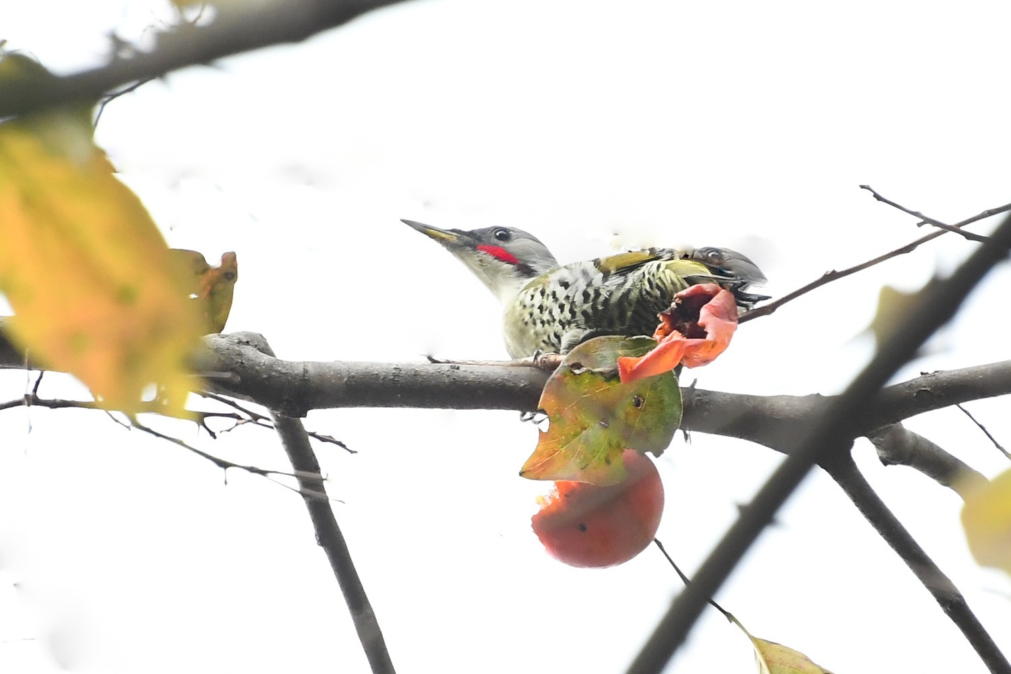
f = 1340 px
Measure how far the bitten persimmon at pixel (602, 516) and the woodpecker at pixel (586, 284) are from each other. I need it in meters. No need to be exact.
0.24 meters
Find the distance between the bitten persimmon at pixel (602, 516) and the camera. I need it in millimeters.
630 millimeters
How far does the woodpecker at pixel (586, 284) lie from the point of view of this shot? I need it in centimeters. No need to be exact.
84 centimeters
